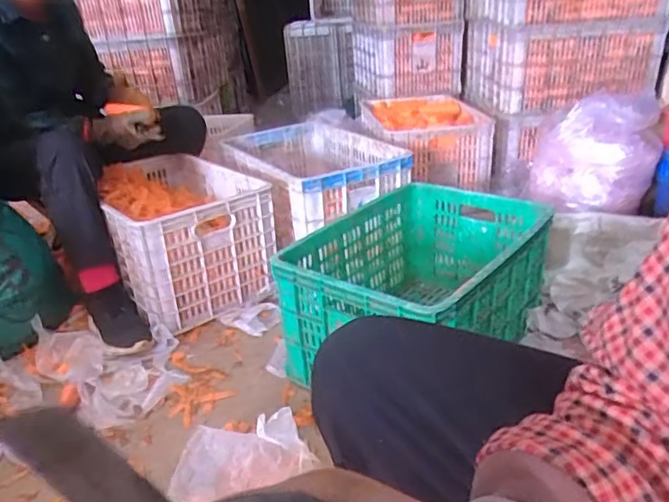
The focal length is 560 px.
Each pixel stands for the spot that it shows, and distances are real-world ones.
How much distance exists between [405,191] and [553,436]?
1.019 metres

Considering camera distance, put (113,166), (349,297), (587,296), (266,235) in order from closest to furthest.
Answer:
(349,297) < (587,296) < (266,235) < (113,166)

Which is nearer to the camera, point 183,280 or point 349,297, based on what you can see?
point 349,297

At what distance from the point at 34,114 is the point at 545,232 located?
3.885 ft

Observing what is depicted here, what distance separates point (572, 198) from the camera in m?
1.297

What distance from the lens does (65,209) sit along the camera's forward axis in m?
1.223

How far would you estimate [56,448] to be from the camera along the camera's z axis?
6.43 inches

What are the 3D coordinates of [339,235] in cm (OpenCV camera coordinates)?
(1.0, -3.2, 112.6)

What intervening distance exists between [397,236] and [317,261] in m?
0.273

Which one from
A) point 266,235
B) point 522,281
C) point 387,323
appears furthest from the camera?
point 266,235

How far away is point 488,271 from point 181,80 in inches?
71.84

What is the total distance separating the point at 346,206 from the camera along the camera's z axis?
1.413 metres

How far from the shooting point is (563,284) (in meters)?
1.197

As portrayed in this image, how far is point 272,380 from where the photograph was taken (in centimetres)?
108.4

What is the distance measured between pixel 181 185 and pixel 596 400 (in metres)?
1.536

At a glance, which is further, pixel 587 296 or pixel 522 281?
pixel 587 296

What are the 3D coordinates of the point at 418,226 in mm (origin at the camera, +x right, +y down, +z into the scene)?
(197, -57, 1304)

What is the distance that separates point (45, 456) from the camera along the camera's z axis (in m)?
0.160

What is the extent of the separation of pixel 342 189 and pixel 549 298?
0.541 meters

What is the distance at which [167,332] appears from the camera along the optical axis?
1224 mm

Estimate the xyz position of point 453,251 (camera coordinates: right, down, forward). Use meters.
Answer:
(0.277, 0.001, 1.295)

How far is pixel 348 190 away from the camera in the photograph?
4.497 ft

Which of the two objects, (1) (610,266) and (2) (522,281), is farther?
(1) (610,266)
